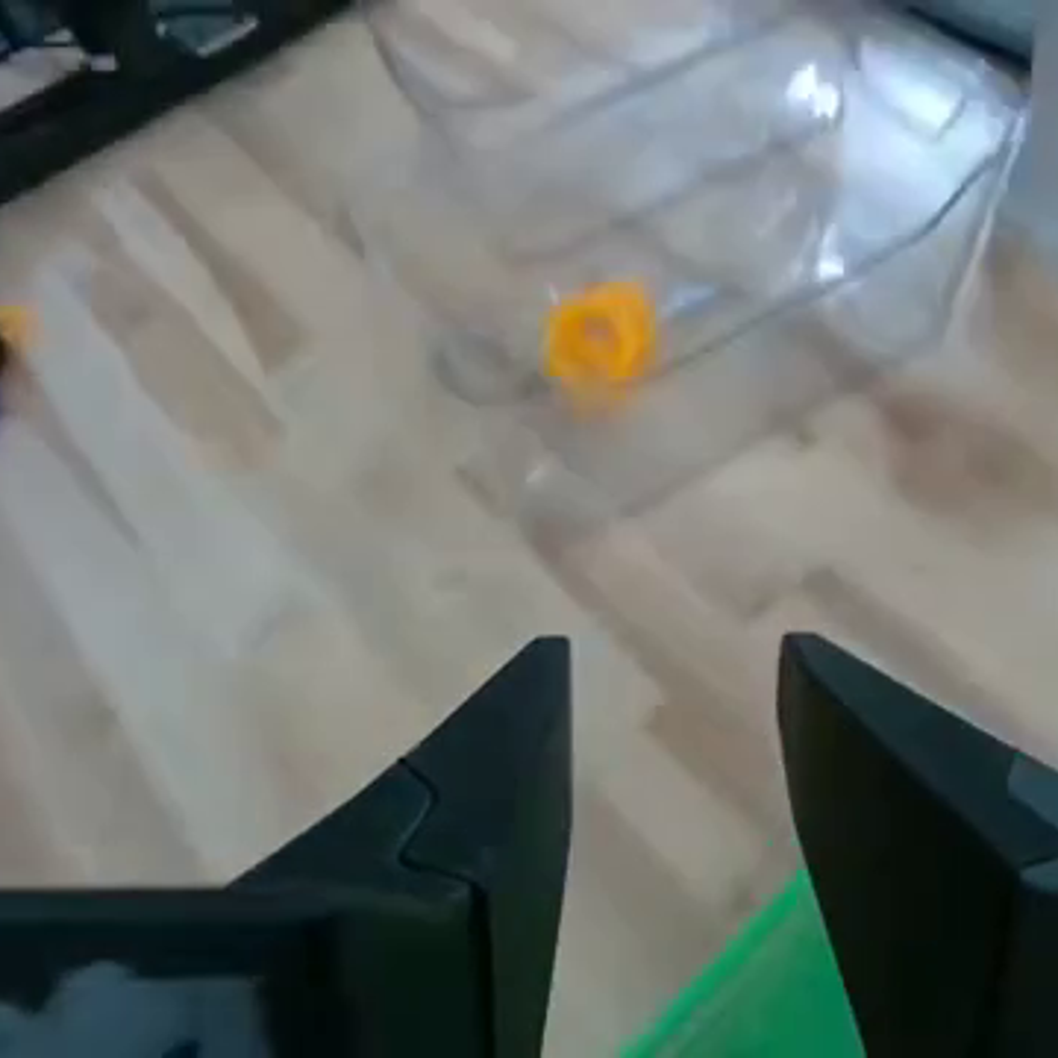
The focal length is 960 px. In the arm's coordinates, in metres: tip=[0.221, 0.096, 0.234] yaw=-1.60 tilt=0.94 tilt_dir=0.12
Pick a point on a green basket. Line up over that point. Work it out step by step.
Green basket: at (762, 1009)
Spot straight below the gripper: (775, 959)
Gap right in the picture: about -0.006 m
Gap up in the picture: about -0.011 m
Picture right, in the arm's axes = (cos(yaw), sin(yaw)) = (cos(-1.60), sin(-1.60)) = (-0.029, -1.000)
Picture up, in the arm's axes = (-sin(yaw), cos(yaw)) = (1.000, -0.029)
Move = gap right * picture right + gap up * picture up = -0.006 * (-0.029, -1.000) + (-0.011) * (1.000, -0.029) = (-0.011, 0.006) m
New position = tip + move = (0.221, 0.096) + (-0.011, 0.006) = (0.210, 0.102) m
Length of the move = sqrt((-0.011)^2 + 0.006^2) = 0.013 m
Lined up to begin with (within 0.02 m)? 0.013 < 0.02, so yes
